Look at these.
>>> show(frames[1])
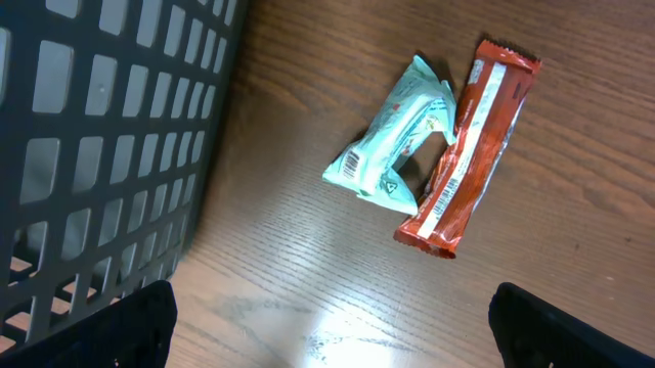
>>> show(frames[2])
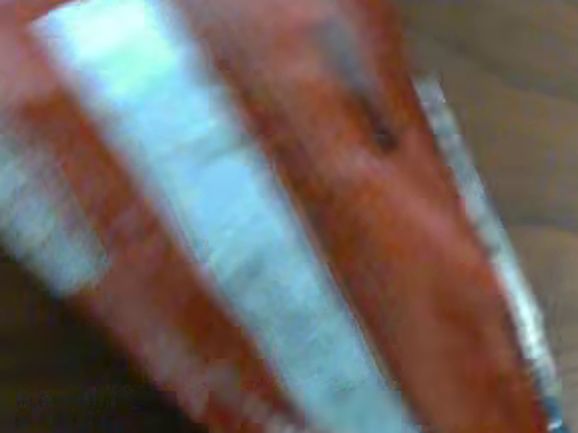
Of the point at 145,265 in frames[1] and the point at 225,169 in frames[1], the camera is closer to the point at 145,265 in frames[1].
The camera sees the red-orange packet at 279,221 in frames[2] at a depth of 3.2 inches.
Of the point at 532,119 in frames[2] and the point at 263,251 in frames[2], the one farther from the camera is the point at 532,119 in frames[2].
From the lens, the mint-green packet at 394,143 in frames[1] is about 9.5 inches away.
